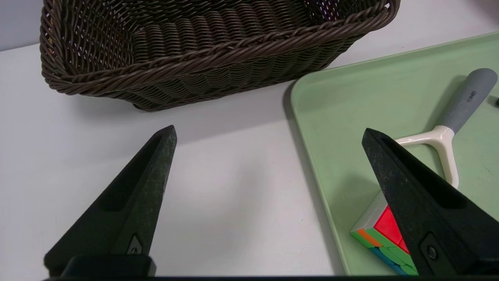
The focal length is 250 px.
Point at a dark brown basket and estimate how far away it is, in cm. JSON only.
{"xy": [195, 62], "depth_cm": 19.1}
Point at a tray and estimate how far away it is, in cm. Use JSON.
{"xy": [331, 105], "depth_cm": 27.5}
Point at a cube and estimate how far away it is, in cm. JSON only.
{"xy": [376, 230], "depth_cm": 16.9}
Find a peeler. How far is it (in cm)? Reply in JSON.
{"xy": [448, 132], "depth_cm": 23.4}
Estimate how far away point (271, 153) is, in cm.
26.0
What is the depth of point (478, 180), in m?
0.228
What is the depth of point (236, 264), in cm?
21.9
